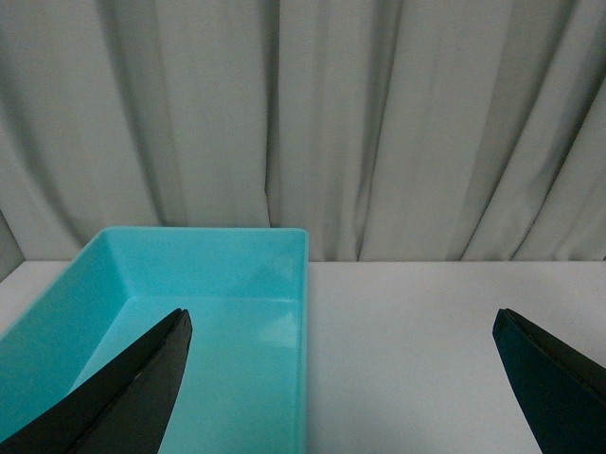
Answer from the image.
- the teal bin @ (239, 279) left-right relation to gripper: Left.
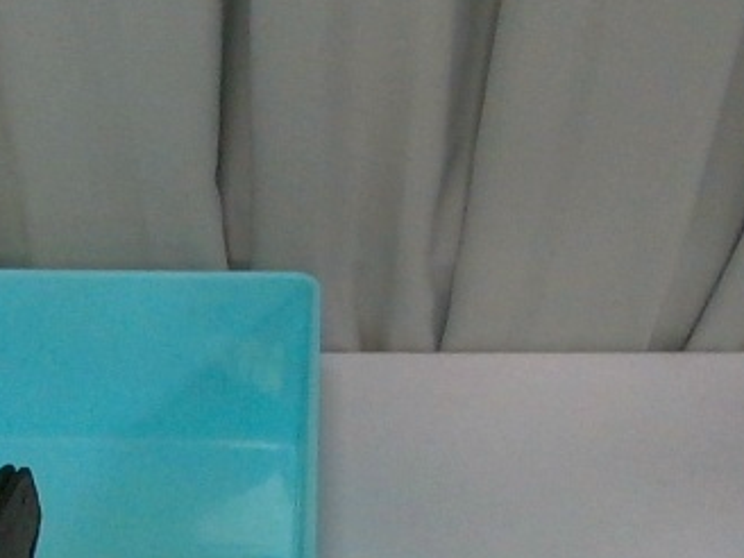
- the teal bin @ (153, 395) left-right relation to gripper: Left.
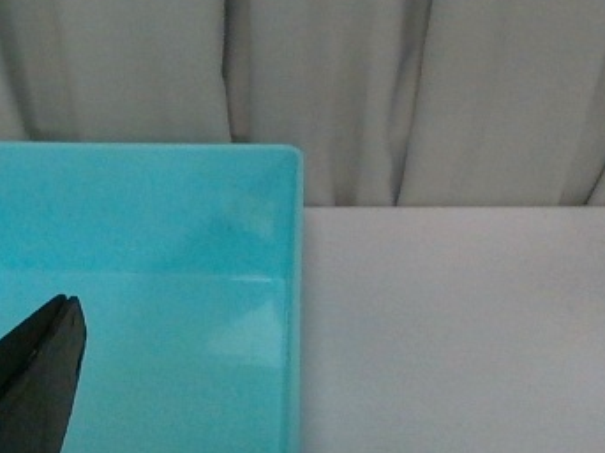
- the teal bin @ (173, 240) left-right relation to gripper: Left.
